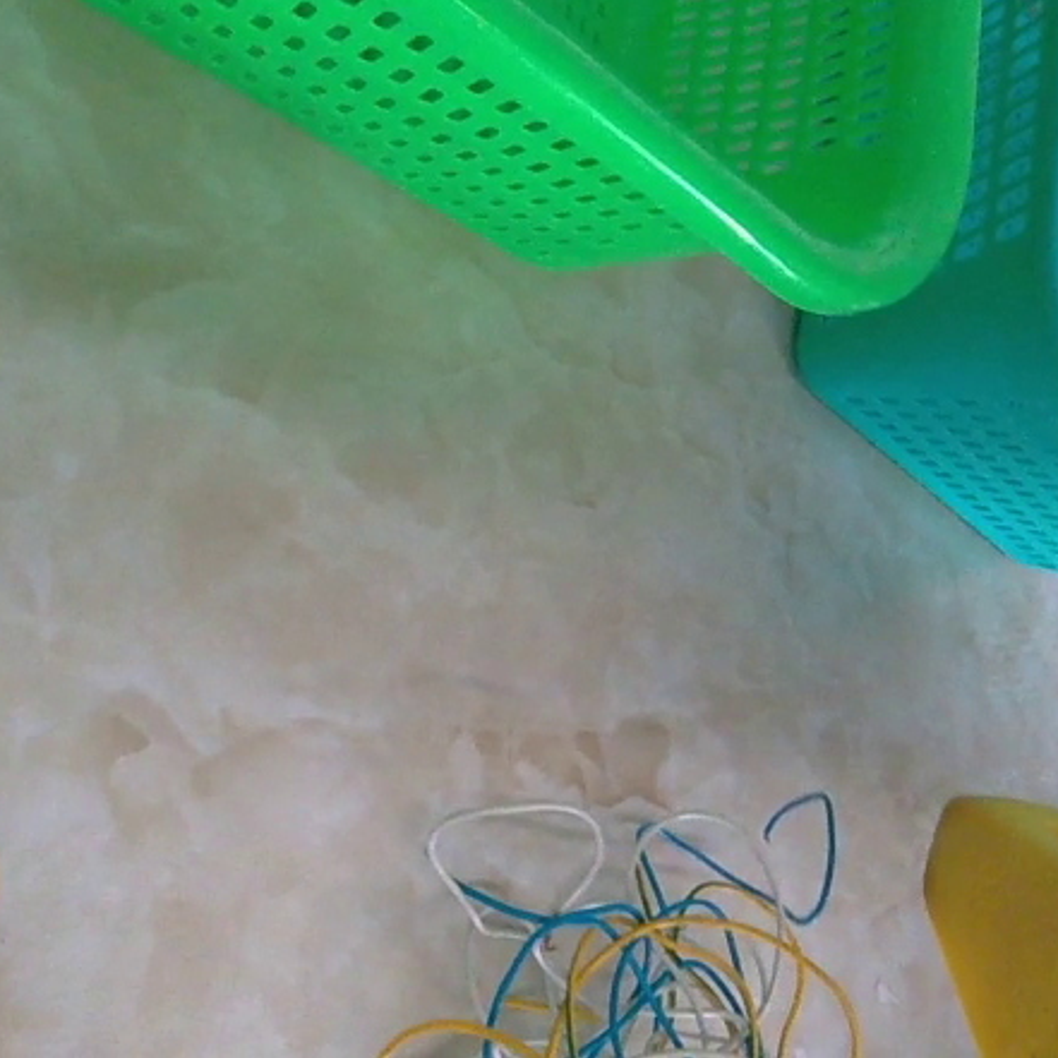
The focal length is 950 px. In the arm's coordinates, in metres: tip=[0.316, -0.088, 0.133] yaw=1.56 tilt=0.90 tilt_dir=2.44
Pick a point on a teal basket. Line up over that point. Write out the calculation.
Teal basket: pixel (1049, 385)
Where the gripper would land: (78, 754)
Gap right in the picture ≈ 0.222 m
Gap up in the picture ≈ 0.095 m
Picture right, in the arm's axes = (cos(yaw), sin(yaw)) = (cos(1.56), sin(1.56)) = (0.011, 1.000)
Picture up, in the arm's axes = (-sin(yaw), cos(yaw)) = (-1.000, 0.011)
Move = gap right × picture right + gap up × picture up = 0.222 × (0.011, 1.000) + 0.095 × (-1.000, 0.011) = (-0.093, 0.223) m
Goal = tip + move = (0.316, -0.088) + (-0.093, 0.223) = (0.223, 0.135) m
Distance to move = √((-0.093)² + 0.223²) = 0.242 m
Lined up before the move (within 0.02 m)? 0.242 ≥ 0.02, so no
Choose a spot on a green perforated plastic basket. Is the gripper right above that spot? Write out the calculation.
Green perforated plastic basket: pixel (596, 85)
Where the gripper would land: (78, 754)
Gap right in the picture ≈ 0.042 m
Gap up in the picture ≈ 0.110 m
Picture right, in the arm's axes = (cos(yaw), sin(yaw)) = (cos(1.56), sin(1.56)) = (0.011, 1.000)
Picture up, in the arm's axes = (-sin(yaw), cos(yaw)) = (-1.000, 0.011)
Move = gap right × picture right + gap up × picture up = 0.042 × (0.011, 1.000) + 0.110 × (-1.000, 0.011) = (-0.110, 0.043) m
Goal = tip + move = (0.316, -0.088) + (-0.110, 0.043) = (0.206, -0.045) m
Distance to move = √((-0.110)² + 0.043²) = 0.118 m
Lined up (within 0.02 m)? 0.118 ≥ 0.02, so no
